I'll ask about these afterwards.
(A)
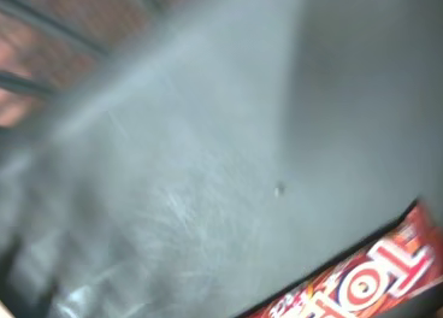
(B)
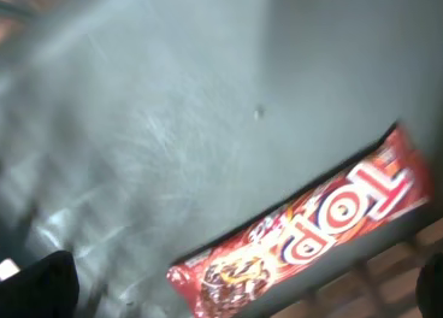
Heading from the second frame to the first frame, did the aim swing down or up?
up

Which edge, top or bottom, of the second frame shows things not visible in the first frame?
bottom

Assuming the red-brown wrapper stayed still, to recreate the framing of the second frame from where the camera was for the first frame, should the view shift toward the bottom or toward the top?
toward the bottom

